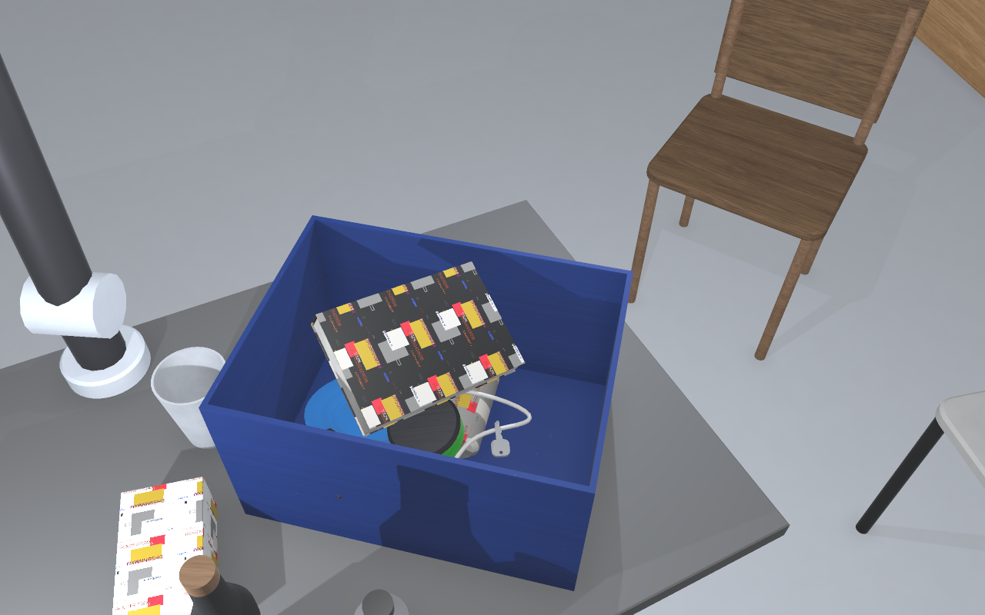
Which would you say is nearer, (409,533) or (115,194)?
(409,533)

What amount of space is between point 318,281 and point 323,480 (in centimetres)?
29.2

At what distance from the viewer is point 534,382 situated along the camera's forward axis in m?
1.104

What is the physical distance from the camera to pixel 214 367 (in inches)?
39.76

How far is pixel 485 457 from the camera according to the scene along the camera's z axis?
3.360 feet

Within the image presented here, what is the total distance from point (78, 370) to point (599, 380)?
0.695m

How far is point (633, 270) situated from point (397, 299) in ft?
4.542

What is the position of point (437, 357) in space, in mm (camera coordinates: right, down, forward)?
(-60, 55, 878)

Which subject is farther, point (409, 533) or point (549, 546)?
point (409, 533)

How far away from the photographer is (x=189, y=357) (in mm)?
1001

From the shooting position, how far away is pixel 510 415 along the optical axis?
106.7cm

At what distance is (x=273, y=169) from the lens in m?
2.655

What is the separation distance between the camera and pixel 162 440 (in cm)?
103.8

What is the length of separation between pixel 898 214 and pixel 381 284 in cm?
207.8

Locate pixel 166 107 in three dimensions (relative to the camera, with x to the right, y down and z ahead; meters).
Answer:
(-1.164, -0.716, 2.884)

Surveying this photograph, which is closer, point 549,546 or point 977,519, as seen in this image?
point 549,546

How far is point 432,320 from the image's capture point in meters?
0.893
